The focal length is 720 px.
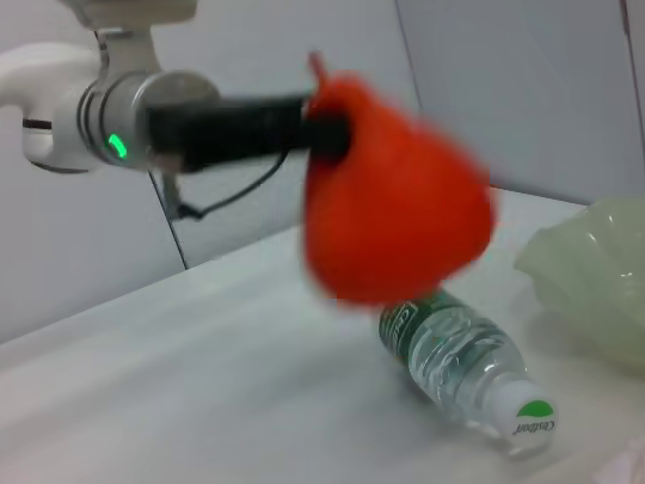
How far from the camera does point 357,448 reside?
1.463ft

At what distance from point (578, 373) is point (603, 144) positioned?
0.939 feet

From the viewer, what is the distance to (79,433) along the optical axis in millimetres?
572

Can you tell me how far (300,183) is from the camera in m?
0.943

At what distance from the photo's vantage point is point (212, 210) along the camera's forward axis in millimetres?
905

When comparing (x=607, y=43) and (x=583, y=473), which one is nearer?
(x=583, y=473)

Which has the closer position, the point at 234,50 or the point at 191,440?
the point at 191,440

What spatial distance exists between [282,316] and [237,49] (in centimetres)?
36.0

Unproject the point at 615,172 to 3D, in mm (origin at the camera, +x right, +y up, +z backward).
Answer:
(269, 64, -660)

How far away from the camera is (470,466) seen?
1.311ft

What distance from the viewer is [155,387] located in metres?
0.608

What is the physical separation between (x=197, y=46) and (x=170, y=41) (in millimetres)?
31

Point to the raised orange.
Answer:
(391, 210)

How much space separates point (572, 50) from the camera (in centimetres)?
64.8

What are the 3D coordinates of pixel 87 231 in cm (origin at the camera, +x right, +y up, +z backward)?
(-27.3, 1.2, -85.5)

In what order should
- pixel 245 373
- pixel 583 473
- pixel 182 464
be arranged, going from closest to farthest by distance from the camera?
pixel 583 473 < pixel 182 464 < pixel 245 373

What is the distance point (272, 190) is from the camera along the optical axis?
3.061ft

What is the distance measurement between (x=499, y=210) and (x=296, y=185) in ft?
0.936
